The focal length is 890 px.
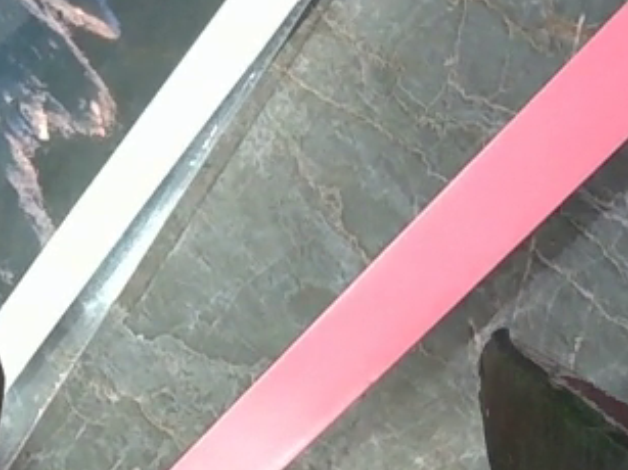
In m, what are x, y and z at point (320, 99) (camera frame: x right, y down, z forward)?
(0.001, -0.035, 0.229)

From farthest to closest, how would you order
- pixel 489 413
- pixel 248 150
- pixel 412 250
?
pixel 248 150, pixel 412 250, pixel 489 413

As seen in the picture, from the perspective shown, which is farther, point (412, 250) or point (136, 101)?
point (136, 101)

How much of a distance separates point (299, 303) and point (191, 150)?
0.166 ft

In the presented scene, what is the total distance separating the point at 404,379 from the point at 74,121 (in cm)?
11.6

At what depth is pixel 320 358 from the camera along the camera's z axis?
0.21 metres

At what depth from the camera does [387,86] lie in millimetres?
224

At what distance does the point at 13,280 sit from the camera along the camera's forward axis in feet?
0.84

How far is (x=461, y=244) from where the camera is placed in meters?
0.20

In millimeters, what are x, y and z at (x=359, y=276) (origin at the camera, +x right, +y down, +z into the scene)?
(11, 11, 229)

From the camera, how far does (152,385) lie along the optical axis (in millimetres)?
249

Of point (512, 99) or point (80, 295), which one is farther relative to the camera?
point (80, 295)

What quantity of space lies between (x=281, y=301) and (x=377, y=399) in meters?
0.04

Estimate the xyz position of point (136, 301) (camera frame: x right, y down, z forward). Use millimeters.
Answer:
(-51, 19, 249)

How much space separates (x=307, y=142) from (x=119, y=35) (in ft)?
0.20

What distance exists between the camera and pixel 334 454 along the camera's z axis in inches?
9.22

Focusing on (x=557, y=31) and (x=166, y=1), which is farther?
(x=166, y=1)

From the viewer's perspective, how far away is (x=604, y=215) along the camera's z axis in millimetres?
211

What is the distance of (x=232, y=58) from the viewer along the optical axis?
23.2cm

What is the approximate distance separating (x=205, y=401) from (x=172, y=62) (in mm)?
93

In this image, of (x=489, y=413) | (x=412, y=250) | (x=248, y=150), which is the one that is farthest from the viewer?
(x=248, y=150)

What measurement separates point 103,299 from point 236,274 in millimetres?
42

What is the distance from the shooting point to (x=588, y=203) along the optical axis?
0.21 m
